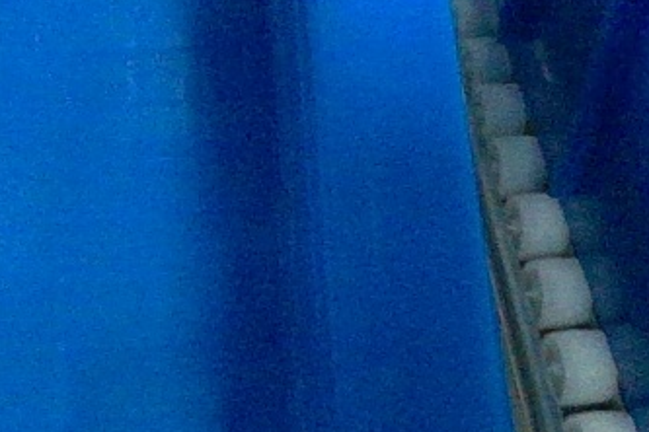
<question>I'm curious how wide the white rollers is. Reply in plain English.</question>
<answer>Close to 2.8cm.</answer>
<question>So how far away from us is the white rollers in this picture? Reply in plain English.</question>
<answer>The camera is 29.9cm from the white rollers.</answer>
